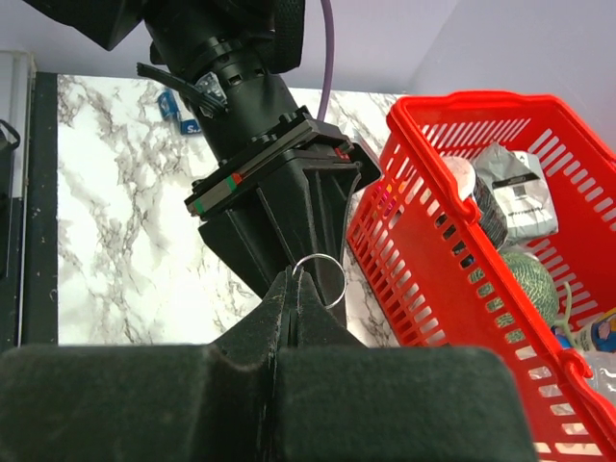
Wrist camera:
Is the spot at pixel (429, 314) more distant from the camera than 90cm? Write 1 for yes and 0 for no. 0
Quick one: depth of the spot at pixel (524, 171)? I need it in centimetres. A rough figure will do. I'd estimate 48cm.
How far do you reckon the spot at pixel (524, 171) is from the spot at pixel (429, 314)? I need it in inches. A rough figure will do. I get 9in.
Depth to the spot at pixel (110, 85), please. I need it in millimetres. It's roughly 608mm from the lens.
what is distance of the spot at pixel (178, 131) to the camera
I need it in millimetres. Roughly 598mm from the viewpoint.
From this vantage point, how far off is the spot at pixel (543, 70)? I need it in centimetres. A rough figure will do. 61cm, roughly.
